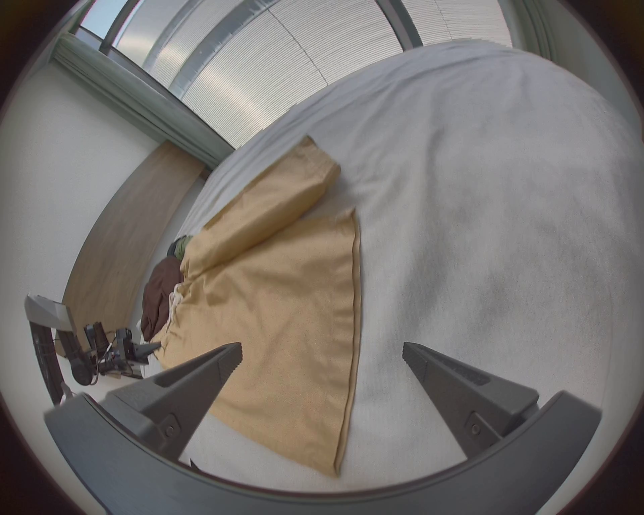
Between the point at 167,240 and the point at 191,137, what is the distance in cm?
74.5

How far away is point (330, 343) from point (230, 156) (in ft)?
4.574

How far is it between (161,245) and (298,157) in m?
1.033

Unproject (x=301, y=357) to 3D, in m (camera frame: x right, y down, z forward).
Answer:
(-0.017, 0.089, 0.141)

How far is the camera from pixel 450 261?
104mm

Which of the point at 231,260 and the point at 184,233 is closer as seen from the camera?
the point at 231,260

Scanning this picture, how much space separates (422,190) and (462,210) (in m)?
0.042

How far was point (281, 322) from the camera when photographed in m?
0.170

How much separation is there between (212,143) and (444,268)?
1491 millimetres

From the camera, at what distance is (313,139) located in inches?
13.03

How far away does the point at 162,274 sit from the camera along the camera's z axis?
454 mm

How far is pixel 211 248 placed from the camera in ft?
0.839

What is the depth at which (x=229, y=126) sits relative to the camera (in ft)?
3.187

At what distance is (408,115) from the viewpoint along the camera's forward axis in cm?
20.4

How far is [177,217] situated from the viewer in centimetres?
91.1

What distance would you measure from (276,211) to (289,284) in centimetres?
8.9

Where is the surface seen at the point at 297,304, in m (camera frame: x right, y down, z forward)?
(-0.024, 0.047, 0.169)

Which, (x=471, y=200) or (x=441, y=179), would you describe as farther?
(x=441, y=179)

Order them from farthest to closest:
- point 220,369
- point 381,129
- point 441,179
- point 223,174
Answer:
point 223,174 → point 381,129 → point 441,179 → point 220,369

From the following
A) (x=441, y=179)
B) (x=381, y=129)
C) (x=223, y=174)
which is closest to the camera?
(x=441, y=179)

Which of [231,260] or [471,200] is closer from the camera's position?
[471,200]

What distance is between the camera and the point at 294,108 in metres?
0.712

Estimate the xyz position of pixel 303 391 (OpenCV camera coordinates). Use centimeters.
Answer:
(-1.5, 11.4, 12.5)
